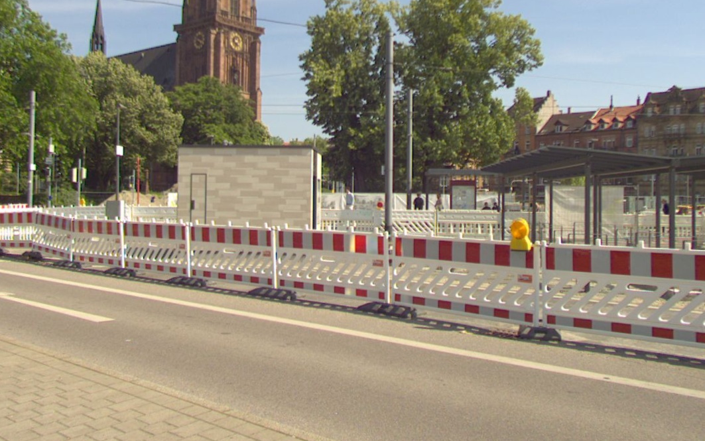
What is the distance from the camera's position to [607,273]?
293 inches

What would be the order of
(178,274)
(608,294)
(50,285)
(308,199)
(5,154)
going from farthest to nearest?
(5,154)
(308,199)
(608,294)
(178,274)
(50,285)

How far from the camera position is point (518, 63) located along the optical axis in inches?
2232

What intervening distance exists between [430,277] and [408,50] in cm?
5289

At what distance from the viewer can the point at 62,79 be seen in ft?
189

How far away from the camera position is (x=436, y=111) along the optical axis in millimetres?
52811

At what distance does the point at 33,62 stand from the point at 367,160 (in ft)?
102

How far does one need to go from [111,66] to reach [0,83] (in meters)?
14.2

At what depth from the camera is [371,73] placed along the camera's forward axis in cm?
6119

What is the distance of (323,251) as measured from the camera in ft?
32.4

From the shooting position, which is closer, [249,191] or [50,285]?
[50,285]

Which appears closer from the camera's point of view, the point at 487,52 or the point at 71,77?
the point at 487,52

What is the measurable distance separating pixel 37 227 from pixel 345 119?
42427 millimetres

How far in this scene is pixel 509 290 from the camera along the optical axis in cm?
1135

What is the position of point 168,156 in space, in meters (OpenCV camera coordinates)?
(-20.85, -6.97, 73.59)

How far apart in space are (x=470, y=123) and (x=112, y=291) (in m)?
46.5

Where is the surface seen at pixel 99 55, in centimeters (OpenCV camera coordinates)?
(-2719, -1720, 6854)

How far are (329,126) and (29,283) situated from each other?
47179 mm

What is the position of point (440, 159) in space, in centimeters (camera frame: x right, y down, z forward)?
(711, -486, 5423)

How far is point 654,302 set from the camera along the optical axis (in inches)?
399

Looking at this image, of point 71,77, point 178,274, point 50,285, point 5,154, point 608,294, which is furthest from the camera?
point 71,77

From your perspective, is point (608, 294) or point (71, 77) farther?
point (71, 77)

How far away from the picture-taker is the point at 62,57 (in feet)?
199
